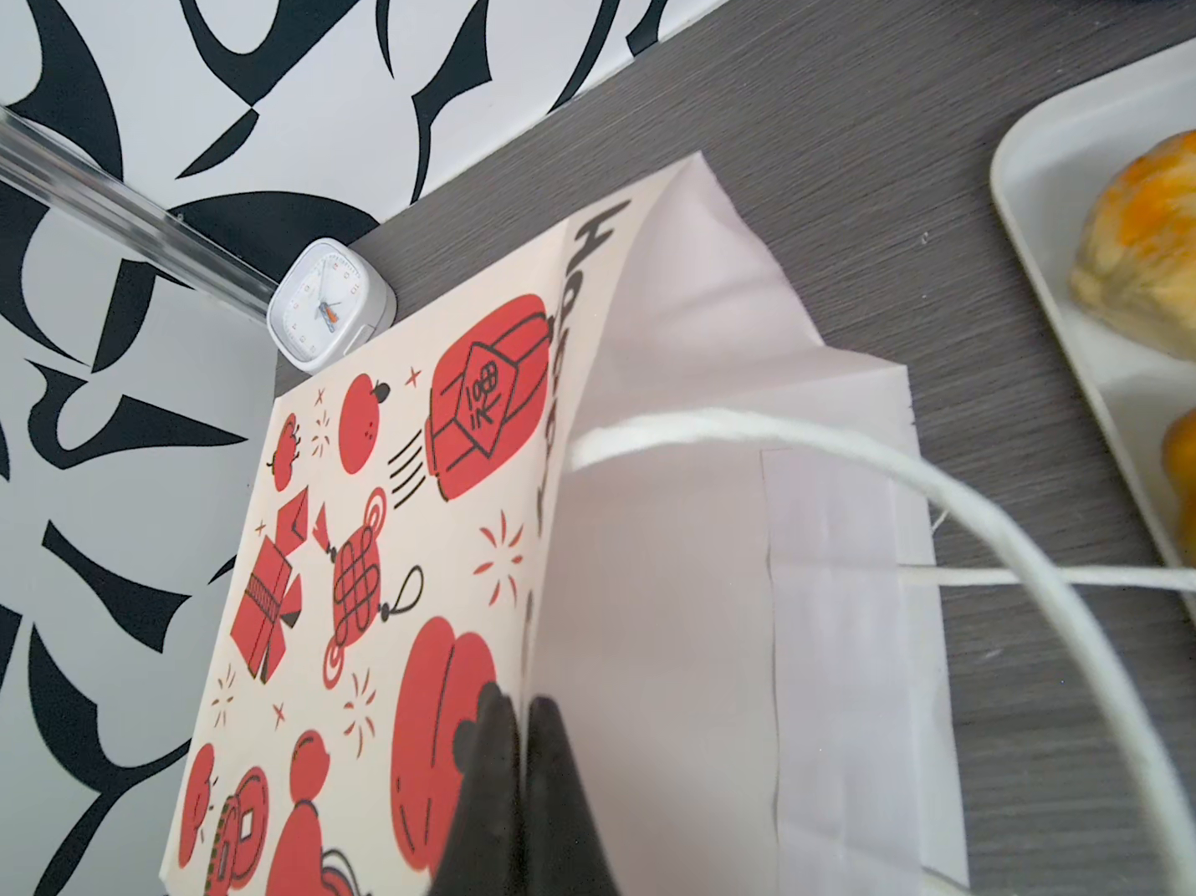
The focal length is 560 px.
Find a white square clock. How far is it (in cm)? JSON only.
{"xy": [330, 309], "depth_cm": 43.8}
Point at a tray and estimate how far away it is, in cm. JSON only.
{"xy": [1044, 163], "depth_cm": 23.7}
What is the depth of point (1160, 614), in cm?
18.3
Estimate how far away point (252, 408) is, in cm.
56.0
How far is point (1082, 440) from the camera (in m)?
0.207
